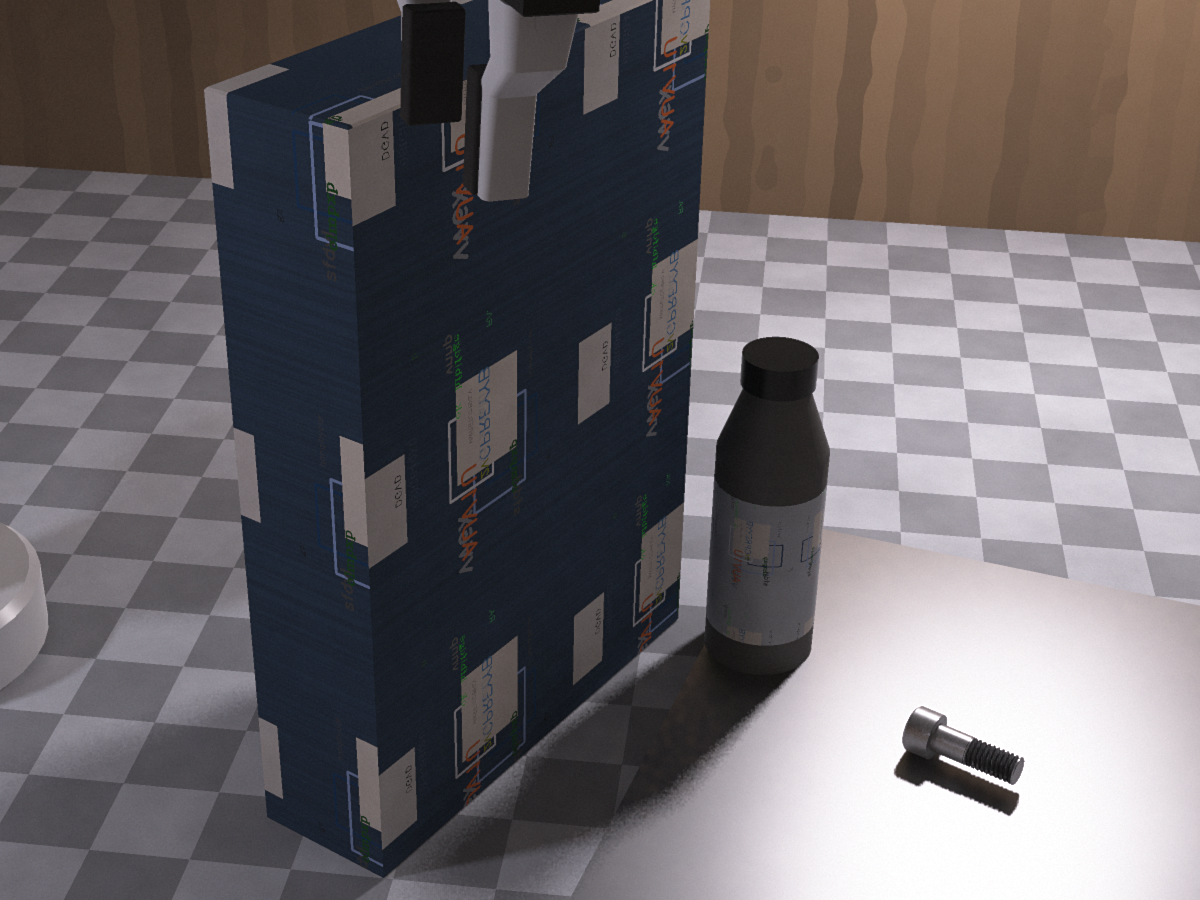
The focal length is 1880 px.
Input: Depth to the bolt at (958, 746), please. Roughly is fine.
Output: 73 centimeters
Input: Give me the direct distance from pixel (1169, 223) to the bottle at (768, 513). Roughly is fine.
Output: 56 centimeters
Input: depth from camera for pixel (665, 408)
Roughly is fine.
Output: 75 centimeters
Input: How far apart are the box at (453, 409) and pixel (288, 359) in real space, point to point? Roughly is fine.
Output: 6 centimeters
